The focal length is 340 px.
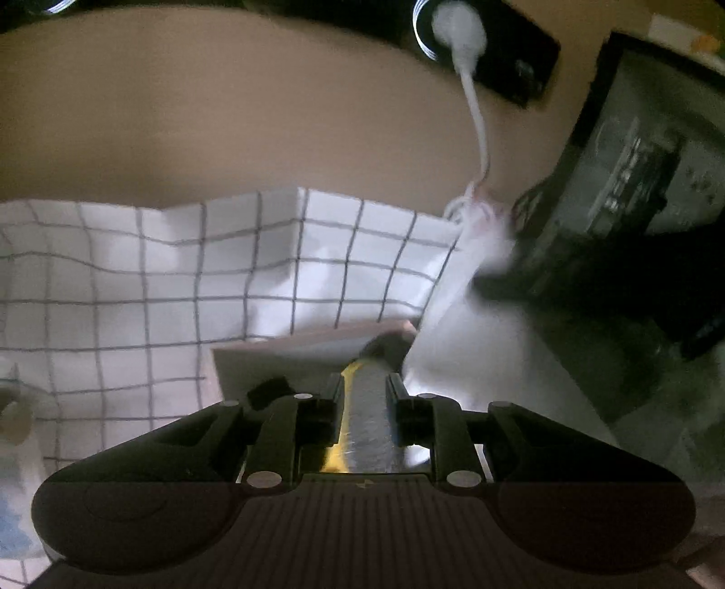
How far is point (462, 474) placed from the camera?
0.061 metres

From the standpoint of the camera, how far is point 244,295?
0.969 feet

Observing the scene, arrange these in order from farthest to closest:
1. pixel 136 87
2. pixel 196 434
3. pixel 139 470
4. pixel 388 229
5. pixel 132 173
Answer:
pixel 388 229 → pixel 132 173 → pixel 136 87 → pixel 196 434 → pixel 139 470

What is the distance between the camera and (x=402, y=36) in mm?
201

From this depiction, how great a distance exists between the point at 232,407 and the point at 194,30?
23.3 cm

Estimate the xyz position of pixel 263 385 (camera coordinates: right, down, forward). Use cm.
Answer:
(-8.2, 7.0, 26.5)

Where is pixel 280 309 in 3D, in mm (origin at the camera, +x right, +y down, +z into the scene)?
(-78, 9, 313)

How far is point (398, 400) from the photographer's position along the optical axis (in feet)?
0.351

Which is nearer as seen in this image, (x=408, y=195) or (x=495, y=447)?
(x=495, y=447)

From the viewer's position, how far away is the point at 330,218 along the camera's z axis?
0.285m

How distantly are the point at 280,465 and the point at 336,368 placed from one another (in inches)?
9.75

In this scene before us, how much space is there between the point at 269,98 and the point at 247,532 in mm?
252

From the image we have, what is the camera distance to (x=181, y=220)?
0.647ft

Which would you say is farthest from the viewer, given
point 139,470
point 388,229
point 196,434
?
point 388,229

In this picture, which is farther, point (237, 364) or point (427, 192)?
point (427, 192)

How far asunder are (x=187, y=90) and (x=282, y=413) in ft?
0.732

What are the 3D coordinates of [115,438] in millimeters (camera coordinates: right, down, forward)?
(-204, 114, 206)

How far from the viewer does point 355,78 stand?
0.726ft

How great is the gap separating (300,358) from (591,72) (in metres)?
0.457

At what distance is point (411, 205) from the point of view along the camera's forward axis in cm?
31.8

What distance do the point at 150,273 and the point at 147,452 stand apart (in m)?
0.208

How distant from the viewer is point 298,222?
0.915ft

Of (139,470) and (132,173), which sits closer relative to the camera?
(139,470)
